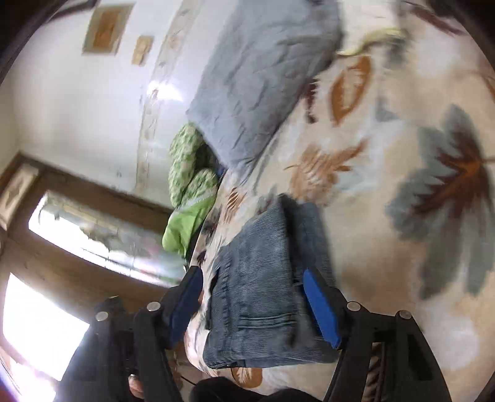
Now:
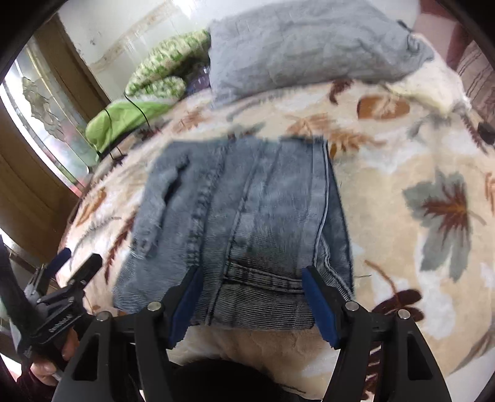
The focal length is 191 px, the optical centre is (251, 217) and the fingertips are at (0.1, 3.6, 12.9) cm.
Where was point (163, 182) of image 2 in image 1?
[210, 281]
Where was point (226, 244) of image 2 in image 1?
[238, 307]
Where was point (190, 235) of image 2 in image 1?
[222, 309]
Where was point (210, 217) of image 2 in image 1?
[230, 294]
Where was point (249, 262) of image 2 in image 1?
[248, 314]
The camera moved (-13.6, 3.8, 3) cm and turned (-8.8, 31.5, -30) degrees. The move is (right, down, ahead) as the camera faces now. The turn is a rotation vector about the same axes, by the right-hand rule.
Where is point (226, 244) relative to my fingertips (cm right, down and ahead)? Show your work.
In image 1: (238, 307)
Lens distortion: small
Corrected for the turn = (238, 307) rotated by (8.8, -31.5, 30) degrees = (74, 240)
Disparity in x = 74 - 226 = -152 px
Pixels from centre = 74 - 251 = -177 px
Depth = (focal length * move right - pixels from centre * move ahead) / disparity = (191 * (-13.6) - (-177) * 3) / (-152) = (-2597.6 - (-531)) / (-152) = -2066.6 / (-152) = 13.6 cm
Right of the camera = (x - centre x) * depth / focal length = (226 - 251) * 13.6 / 191 = -1.8 cm
Down from the camera = (y - centre y) * depth / focal length = (244 - 217) * 13.6 / 191 = 1.9 cm
From the fingertips = (right, down, depth) - fingertips = (-1.8, 1.9, 13.6) - (0.1, 3.6, 12.9) = (-1.9, -1.7, 0.7) cm
Between the fingers? maybe
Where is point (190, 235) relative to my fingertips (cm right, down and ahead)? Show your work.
In image 1: (222, 309)
Lens distortion: small
Corrected for the turn = (222, 309) rotated by (8.8, -31.5, 30) degrees = (47, 235)
Disparity in x = 47 - 190 = -143 px
Pixels from centre = 47 - 251 = -204 px
Depth = (focal length * move right - pixels from centre * move ahead) / disparity = (191 * (-13.6) - (-204) * 3) / (-143) = (-2597.6 - (-612)) / (-143) = -1985.6 / (-143) = 13.9 cm
Right of the camera ~ -4.6 cm
Down from the camera ~ 1.3 cm
From the fingertips = (right, down, depth) - fingertips = (-4.6, 1.3, 13.9) - (0.1, 3.6, 12.9) = (-4.7, -2.3, 1.0) cm
Between the fingers? no
